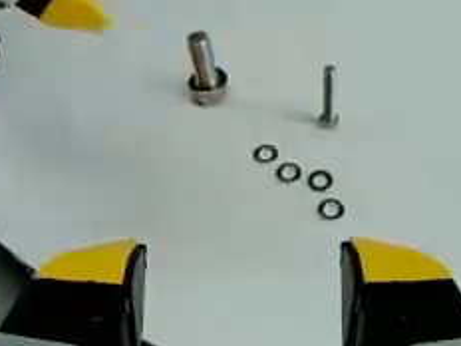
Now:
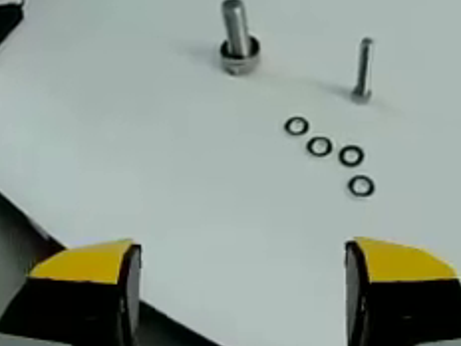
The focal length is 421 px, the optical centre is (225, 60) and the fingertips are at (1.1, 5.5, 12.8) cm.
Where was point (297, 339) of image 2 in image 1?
out of view
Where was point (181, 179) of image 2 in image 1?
[156, 210]
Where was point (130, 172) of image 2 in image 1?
[106, 204]
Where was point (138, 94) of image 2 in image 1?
[111, 128]
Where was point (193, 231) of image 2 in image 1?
[174, 260]
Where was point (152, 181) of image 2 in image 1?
[128, 213]
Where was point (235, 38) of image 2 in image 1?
[202, 71]
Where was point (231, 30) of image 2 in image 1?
[198, 63]
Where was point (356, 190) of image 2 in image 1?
[326, 213]
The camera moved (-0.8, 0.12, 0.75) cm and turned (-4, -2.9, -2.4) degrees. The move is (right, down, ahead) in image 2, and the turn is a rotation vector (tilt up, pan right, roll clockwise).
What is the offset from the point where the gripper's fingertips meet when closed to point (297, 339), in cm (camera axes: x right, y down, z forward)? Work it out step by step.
Same point in image 1: out of view, so can't triangulate
Estimated depth ≈ 20.4 cm
Right of the camera ≈ 4.1 cm
Down from the camera ≈ 16.3 cm
From the fingertips = (right, down, depth) − fingertips = (4.1, 16.3, 20.4) − (1.1, 5.5, 12.8) = (3.0, 10.8, 7.6) cm
Between the fingers? no
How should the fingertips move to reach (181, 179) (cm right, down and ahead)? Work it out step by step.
Same point in image 1: (156, 210)
Lens distortion: small
Without the rotation = (156, 210) rotated by (4, 2.9, 2.4) degrees = (174, 174)
Parallax in x = 174 − 181 = -7 px, too small to triangulate
Estimated depth ≈ 30.1 cm
Right of the camera ≈ -3.3 cm
Down from the camera ≈ 8.8 cm
From the fingertips = (right, down, depth) − fingertips = (-3.3, 8.8, 30.1) − (1.1, 5.5, 12.8) = (-4.4, 3.3, 17.3) cm
Between the fingers? no
